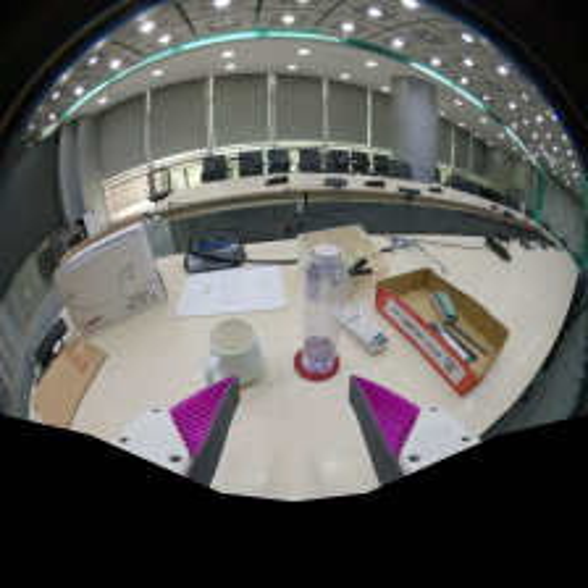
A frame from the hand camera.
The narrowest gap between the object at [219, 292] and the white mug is 14cm.
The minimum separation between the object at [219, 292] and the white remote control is 15cm.
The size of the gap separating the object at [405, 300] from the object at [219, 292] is 22cm.
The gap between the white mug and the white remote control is 20cm.
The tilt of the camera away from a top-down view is 52°.
